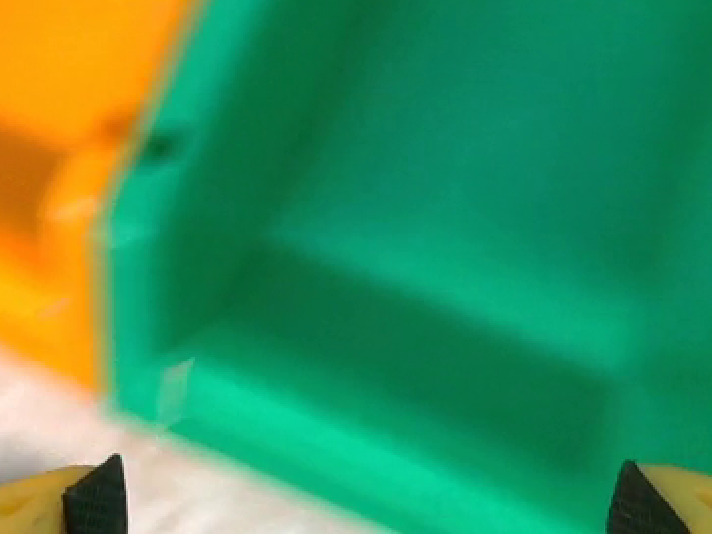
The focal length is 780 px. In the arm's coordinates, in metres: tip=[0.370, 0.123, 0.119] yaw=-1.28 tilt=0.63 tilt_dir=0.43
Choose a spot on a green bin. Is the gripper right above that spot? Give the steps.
Green bin: at (519, 127)
Going straight down, the gripper lands at: (395, 439)
Gap right in the picture ~ 0.032 m
Gap up in the picture ~ 0.076 m
Picture right, in the arm's axes = (cos(yaw), sin(yaw)) = (cos(-1.28), sin(-1.28)) = (0.287, -0.958)
Picture up, in the arm's axes = (-sin(yaw), cos(yaw)) = (0.958, 0.287)
Move = gap right * picture right + gap up * picture up = 0.032 * (0.287, -0.958) + 0.076 * (0.958, 0.287) = (0.082, -0.009) m
Goal = tip + move = (0.370, 0.123) + (0.082, -0.009) = (0.452, 0.114) m
Length of the move = sqrt(0.082**2 + (-0.009)**2) = 0.082 m
Lined up (within 0.02 m)? 0.082 >= 0.02, so no
